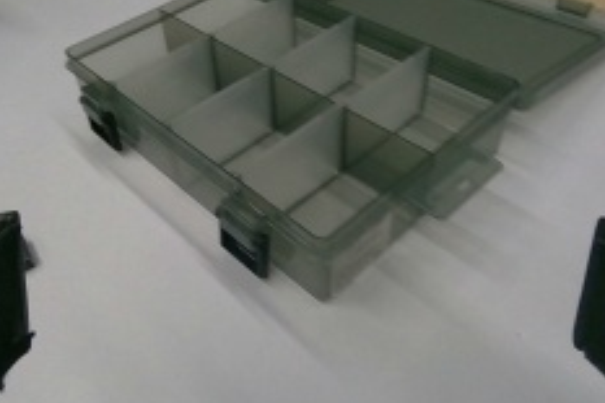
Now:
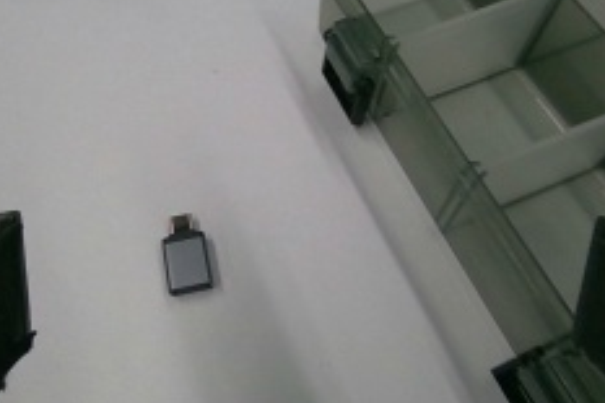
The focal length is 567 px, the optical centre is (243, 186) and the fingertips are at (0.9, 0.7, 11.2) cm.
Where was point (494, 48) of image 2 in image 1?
[193, 84]
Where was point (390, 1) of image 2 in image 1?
[121, 74]
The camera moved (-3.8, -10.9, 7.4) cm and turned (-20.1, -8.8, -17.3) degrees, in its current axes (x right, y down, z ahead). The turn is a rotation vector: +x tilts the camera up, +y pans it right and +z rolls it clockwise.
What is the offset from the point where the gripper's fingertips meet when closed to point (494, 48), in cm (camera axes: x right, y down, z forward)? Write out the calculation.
In image 1: (193, 84)
Lens distortion: small
Corrected for the turn = (193, 84) rotated by (20.1, 8.8, 17.3) degrees = (349, -141)
Shift in y = -141 − 48 = -189 px
Pixels from centre = -141 − 186 = -327 px
Depth = (focal length × move down − pixels from centre × move ahead) ÷ shift = (567 × (-10.9) − (-327) × 7.4) ÷ (-189) = (-6180.3 − (-2419.8)) ÷ (-189) = -3760.5 ÷ (-189) = 19.9 cm
Right of the camera = (x − centre x) × depth ÷ focal length = (494 − 243) × 19.9 ÷ 567 = 8.8 cm
Down from the camera = (y − centre y) × depth ÷ focal length = (48 − 186) × 19.9 ÷ 567 = -4.8 cm
Offset = (right, down, depth) − fingertips = (8.8, -4.8, 19.9) − (0.9, 0.7, 11.2) = (7.9, -5.5, 8.7) cm
Would the fingertips close on that exact spot? no
